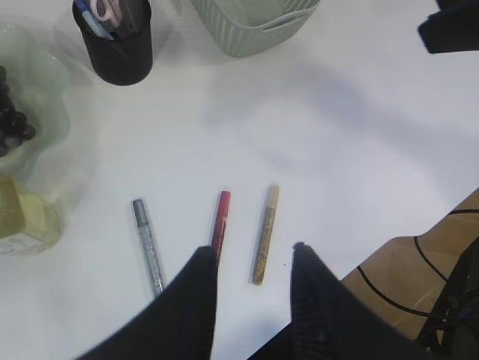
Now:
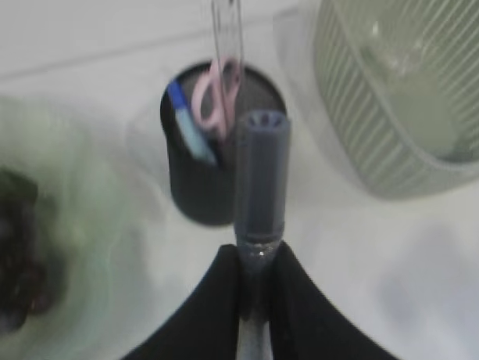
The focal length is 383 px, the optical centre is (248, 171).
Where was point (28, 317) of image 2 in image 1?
[23, 141]
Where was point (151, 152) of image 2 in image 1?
[74, 43]
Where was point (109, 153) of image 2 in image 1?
[45, 46]
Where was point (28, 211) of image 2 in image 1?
[5, 85]
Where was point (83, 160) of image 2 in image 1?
[31, 49]
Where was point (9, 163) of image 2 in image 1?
out of view
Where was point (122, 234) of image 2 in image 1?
[67, 96]
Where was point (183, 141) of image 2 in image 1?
[90, 28]
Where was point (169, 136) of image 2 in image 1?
[82, 26]
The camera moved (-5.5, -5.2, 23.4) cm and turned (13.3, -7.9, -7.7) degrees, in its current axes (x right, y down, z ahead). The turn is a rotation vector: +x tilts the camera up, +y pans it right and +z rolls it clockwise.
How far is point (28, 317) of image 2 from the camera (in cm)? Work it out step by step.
In image 1: (23, 141)
Lens distortion: small
With the camera's turn undone = (23, 141) rotated by (-13.3, 7.9, 7.7) degrees = (89, 205)
Shift in y = 205 - 317 = -112 px
Pixels from centre = 205 - 171 = 34 px
Depth = (focal length * move down - pixels from centre * move ahead) / shift = (383 * (-5.2) - 34 * 23.4) / (-112) = (-1991.6 - 795.6) / (-112) = -2787.2 / (-112) = 24.9 cm
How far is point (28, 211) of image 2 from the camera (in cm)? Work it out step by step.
In image 1: (5, 85)
Lens distortion: small
With the camera's turn undone = (5, 85) rotated by (-13.3, 7.9, 7.7) degrees = (86, 153)
Shift in x = 86 - 28 = 58 px
Pixels from centre = 86 - 248 = -162 px
Depth = (focal length * move right - pixels from centre * move ahead) / shift = (383 * (-5.5) - (-162) * 23.4) / 58 = (-2106.5 - (-3790.8)) / 58 = 1684.3 / 58 = 29.0 cm
